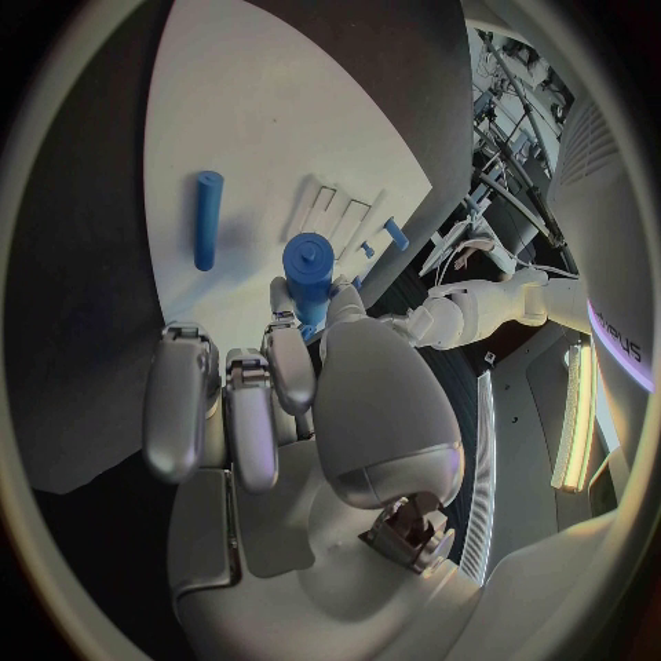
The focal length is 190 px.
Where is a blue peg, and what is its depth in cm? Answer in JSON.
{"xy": [207, 222], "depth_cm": 8.4}
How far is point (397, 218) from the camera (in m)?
0.276
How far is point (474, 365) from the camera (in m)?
2.479
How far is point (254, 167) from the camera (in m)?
0.091
